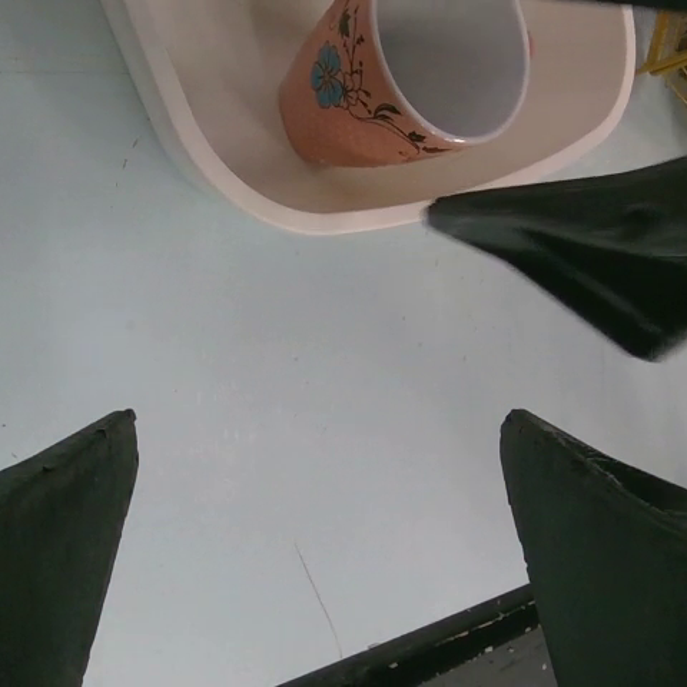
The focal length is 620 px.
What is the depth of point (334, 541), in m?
0.34
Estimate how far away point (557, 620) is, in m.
0.11
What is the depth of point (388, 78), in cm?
22.2
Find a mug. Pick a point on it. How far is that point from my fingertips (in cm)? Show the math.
Where the fingertips would meet: pixel (318, 423), depth ≈ 14.9 cm
Mug: pixel (381, 85), depth ≈ 22.6 cm
Forward = object depth − fingertip depth = 22.6 − 14.9 = 7.7 cm
Right of the fingertips ≈ 2.2 cm
Down from the fingertips ≈ -11.5 cm
Straight-line distance = √(forward² + right² + down²) = √(7.7² + 2.2² + (-11.5)²) = 14.0 cm
